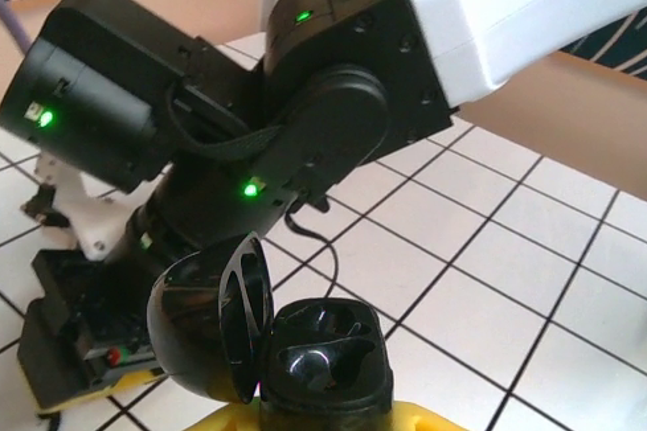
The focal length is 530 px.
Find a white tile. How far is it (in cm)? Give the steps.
Position in the image: (524, 270)
Endpoints: (472, 243), (560, 290)
Apparent size = √((560 − 472)² + (290 − 243)²) = 100 px
Physical size ≈ 9.4 cm
Distance = focal length × physical size ÷ apparent size = 530 × 9.4 ÷ 100 = 49.8 cm
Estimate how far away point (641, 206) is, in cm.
62.8
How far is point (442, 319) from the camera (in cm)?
44.9
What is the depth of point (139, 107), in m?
0.20
